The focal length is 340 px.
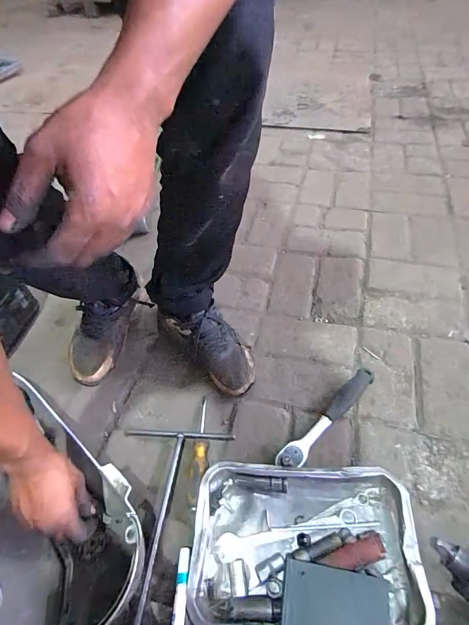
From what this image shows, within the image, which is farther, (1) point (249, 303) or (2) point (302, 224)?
(2) point (302, 224)

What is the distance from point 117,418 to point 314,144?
1135 mm

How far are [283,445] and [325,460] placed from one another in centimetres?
7.3

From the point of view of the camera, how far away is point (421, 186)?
1041mm

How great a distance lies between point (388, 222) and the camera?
943 mm

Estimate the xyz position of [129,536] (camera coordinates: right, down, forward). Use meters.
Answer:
(-0.140, 0.300, 0.447)

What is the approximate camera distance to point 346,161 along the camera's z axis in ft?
3.781

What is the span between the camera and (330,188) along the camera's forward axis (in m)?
1.048

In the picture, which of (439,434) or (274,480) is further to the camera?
(439,434)

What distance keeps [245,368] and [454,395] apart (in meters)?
0.380

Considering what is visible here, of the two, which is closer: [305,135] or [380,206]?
[380,206]

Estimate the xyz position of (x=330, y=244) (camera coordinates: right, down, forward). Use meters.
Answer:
(0.255, -0.177, 0.891)

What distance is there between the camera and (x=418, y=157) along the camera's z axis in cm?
113.2

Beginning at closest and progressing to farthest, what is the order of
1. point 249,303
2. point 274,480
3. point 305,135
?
1. point 274,480
2. point 249,303
3. point 305,135

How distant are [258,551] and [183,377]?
0.321 meters

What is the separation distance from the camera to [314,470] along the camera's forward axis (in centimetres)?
51.6

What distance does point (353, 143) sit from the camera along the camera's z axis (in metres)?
1.238

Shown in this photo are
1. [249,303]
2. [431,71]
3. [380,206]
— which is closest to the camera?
[249,303]

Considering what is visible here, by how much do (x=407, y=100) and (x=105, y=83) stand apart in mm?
1582

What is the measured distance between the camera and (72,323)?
0.837m

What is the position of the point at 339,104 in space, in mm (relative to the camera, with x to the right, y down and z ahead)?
(439, -868, 1425)

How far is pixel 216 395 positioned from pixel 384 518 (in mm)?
330

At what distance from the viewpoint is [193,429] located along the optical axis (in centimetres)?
60.4
